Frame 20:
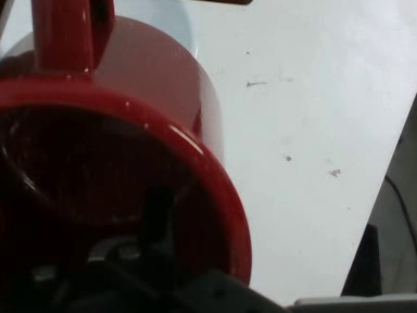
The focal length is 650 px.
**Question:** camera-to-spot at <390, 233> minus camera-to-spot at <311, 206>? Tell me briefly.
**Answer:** 0.93 meters, approximately.

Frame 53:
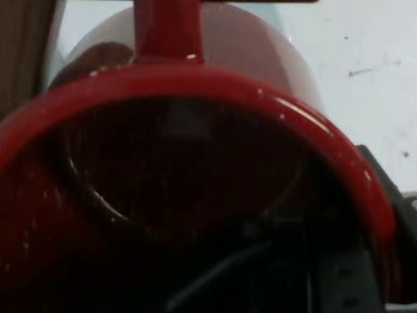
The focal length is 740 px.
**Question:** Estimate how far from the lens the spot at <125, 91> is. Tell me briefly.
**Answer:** Roughly 0.14 meters.

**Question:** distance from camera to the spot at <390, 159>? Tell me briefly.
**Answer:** 0.55 meters from the camera.

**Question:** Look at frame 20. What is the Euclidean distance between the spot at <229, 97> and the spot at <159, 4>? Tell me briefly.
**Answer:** Estimated: 0.11 meters.

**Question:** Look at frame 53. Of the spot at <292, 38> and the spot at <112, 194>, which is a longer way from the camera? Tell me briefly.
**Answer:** Probably the spot at <292, 38>.

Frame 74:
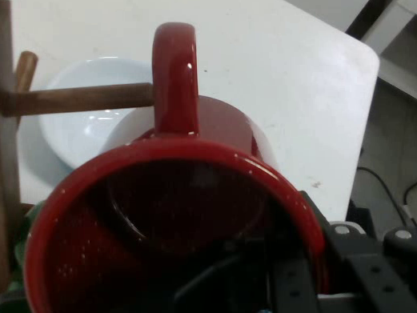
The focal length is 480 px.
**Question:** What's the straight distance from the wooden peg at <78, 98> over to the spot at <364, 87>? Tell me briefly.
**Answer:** It's about 0.61 meters.

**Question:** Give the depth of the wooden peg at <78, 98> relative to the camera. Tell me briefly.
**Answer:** Looks like 0.19 meters.

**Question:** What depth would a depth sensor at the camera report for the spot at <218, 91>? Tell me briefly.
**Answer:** It's 0.63 meters away.

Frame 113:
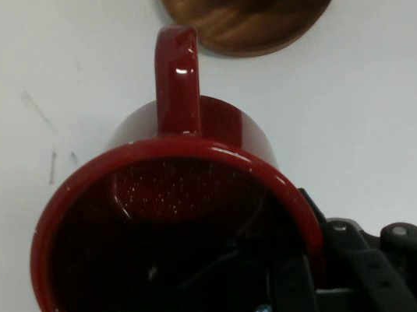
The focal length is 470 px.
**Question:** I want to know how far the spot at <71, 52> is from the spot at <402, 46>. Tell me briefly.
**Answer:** It's about 0.26 meters.

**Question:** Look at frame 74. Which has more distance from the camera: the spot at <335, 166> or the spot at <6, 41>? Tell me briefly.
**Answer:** It would be the spot at <335, 166>.

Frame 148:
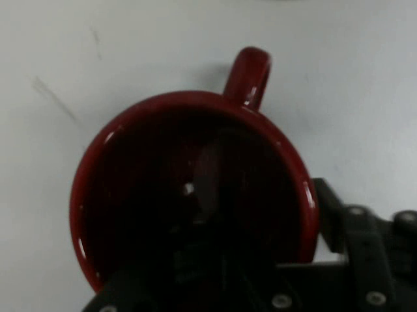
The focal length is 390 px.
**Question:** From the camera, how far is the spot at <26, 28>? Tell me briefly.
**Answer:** I'd estimate 0.24 meters.

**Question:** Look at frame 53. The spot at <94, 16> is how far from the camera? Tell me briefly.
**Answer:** 0.48 meters or so.

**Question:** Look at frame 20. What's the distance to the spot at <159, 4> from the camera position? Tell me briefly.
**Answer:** Roughly 0.50 meters.

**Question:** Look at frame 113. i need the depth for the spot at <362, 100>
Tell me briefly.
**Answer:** Close to 0.37 meters.

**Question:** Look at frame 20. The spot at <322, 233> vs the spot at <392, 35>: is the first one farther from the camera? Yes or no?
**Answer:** no

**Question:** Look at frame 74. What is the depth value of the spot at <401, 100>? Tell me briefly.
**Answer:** It's about 1.78 meters away.

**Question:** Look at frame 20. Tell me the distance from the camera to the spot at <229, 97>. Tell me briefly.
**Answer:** It's 0.57 meters away.

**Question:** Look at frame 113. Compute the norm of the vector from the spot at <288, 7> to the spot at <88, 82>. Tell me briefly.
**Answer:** About 0.17 meters apart.

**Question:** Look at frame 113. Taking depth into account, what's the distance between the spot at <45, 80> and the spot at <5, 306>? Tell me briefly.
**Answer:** Close to 0.18 meters.

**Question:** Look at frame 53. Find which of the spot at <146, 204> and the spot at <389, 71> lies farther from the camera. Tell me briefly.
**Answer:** The spot at <389, 71> is the more distant one.

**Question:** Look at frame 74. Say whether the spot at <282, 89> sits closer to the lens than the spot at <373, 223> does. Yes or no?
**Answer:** yes

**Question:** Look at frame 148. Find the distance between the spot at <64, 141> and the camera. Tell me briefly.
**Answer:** Approximately 0.24 meters.

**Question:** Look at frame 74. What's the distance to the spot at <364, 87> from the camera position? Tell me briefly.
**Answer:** The spot at <364, 87> sits about 0.72 meters away.

